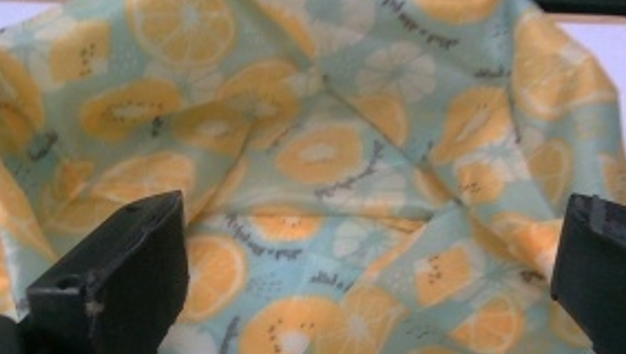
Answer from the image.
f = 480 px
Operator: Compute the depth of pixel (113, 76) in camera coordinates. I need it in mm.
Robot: 207 mm
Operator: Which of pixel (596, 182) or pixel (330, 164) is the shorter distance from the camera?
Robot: Pixel (596, 182)
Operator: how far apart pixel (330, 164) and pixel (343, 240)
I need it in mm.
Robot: 46 mm
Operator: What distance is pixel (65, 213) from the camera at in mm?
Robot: 211 mm
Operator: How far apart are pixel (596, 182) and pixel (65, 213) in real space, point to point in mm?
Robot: 210 mm
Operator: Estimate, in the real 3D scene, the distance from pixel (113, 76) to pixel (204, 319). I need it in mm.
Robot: 114 mm
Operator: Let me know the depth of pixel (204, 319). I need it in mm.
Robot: 217 mm
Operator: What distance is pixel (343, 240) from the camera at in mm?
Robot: 234 mm
